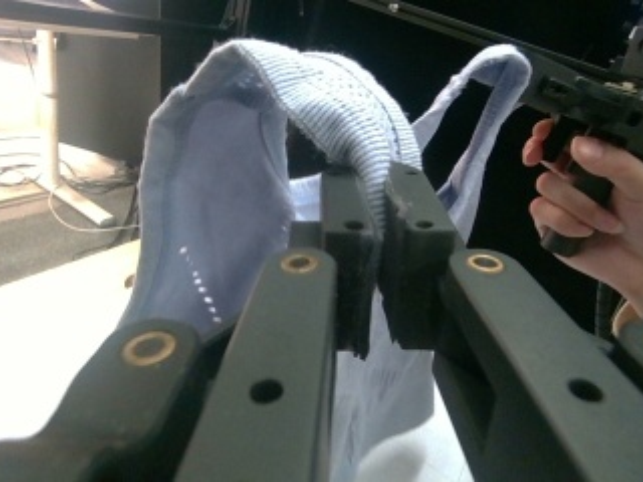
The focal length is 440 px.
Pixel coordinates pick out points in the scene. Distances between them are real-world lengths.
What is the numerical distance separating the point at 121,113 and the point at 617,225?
1.938 metres

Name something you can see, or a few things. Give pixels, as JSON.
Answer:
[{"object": "ribbed strap", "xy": [334, 95]}]

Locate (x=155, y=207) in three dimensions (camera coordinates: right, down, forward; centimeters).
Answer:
(-5.2, -1.0, 13.8)

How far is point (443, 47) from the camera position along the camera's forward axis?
1.133 meters

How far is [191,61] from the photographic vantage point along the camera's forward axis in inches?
65.00

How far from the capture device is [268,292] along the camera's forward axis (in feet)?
0.227

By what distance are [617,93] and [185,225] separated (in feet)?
0.757

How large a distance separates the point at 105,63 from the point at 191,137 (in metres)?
1.938

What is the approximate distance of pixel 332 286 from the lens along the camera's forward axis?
7.1 centimetres

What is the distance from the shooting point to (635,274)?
27.9 centimetres

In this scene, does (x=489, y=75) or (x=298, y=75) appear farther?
(x=489, y=75)

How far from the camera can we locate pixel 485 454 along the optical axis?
6.5cm

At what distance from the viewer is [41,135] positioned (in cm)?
178.3

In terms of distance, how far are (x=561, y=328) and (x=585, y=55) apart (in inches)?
46.87

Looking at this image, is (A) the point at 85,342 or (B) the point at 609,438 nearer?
(B) the point at 609,438

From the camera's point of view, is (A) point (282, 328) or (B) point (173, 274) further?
(B) point (173, 274)

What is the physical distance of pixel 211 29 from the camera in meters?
1.398

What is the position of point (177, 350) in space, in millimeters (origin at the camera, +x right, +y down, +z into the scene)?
(-20, 15, 61)
